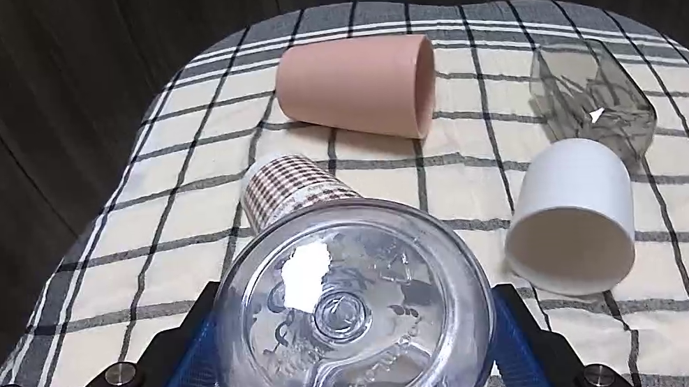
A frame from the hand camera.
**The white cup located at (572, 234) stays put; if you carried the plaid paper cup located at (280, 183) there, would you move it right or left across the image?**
Right

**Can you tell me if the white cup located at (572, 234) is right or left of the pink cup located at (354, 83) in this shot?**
Right

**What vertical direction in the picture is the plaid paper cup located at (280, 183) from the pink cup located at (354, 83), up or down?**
Down

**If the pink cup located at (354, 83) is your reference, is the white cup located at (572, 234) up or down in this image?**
Down

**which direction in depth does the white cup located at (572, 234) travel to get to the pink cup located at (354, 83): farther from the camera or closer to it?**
Farther

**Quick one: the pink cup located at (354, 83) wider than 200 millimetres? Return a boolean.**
False

